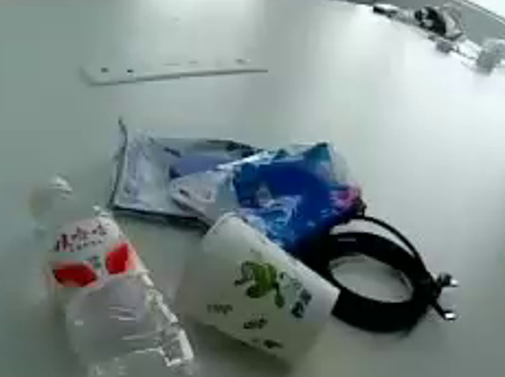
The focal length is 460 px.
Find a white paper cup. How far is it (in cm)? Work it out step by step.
Location: (242, 288)
Endpoints: (194, 256), (314, 336)
Span in the image = sqrt((314 - 194)^2 + (336 - 256)^2) = 144 px
Actual span: about 8.0 cm
Distance = focal length * actual span / span in the image = 460 * 8.0 / 144 = 25.6 cm
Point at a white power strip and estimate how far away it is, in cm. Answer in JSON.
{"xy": [115, 73], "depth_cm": 55.3}
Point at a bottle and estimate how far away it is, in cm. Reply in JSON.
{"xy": [130, 343], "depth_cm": 21.2}
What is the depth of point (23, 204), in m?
0.322
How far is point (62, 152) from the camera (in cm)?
39.0
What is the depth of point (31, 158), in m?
0.370
